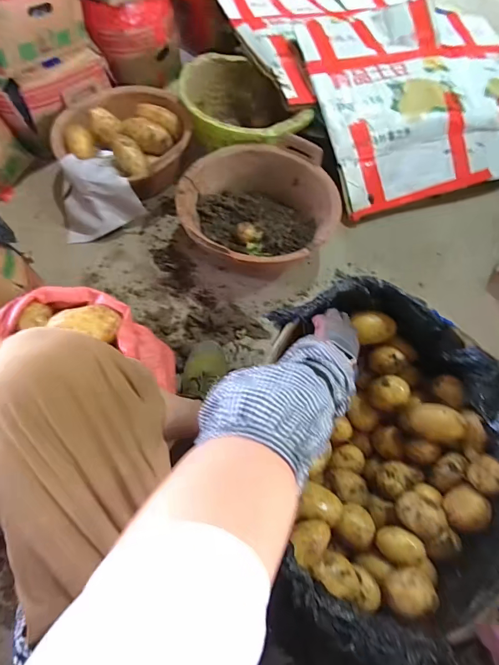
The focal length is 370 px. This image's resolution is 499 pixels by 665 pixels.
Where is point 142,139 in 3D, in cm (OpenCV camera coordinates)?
(-28.1, -50.5, 95.5)

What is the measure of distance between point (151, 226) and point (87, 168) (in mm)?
200

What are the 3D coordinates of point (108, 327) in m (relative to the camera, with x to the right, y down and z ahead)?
(-0.225, -0.008, 0.584)

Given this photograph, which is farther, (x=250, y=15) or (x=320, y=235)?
(x=250, y=15)

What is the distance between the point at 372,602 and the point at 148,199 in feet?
3.355

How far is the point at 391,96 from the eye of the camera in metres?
0.985

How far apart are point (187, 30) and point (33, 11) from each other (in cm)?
58.7

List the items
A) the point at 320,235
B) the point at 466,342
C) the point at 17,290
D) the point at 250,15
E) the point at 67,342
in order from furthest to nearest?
the point at 250,15 > the point at 320,235 > the point at 17,290 > the point at 466,342 > the point at 67,342

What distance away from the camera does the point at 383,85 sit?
986 millimetres

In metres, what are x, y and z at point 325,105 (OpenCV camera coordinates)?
(0.206, -0.619, 0.992)

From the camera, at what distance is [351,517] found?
21.69 inches

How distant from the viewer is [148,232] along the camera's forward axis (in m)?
0.981

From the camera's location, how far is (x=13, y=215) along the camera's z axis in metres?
0.987

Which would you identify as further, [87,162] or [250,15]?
[250,15]

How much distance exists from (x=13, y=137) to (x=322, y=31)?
0.907 meters

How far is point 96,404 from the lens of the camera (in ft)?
1.069

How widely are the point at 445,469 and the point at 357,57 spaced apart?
3.489 feet

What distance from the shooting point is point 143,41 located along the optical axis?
44.01 inches

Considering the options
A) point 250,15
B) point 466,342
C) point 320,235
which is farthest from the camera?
point 250,15

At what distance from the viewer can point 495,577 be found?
0.470 m

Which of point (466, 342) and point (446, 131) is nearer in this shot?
point (466, 342)

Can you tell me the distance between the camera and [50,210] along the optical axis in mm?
1022

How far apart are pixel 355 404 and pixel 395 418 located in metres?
0.073
